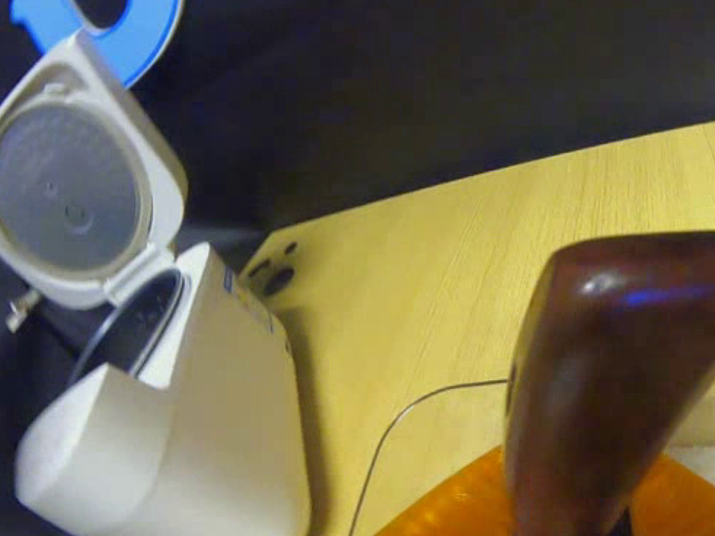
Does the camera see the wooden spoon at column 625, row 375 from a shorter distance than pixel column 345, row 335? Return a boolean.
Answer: true
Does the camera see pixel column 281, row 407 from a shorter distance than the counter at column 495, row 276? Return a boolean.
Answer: true
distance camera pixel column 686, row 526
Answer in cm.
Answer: It's about 6.9 centimetres away.
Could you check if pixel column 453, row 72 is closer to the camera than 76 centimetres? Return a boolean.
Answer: true
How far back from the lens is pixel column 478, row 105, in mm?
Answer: About 421 millimetres.
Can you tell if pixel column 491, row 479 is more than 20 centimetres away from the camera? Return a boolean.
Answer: false
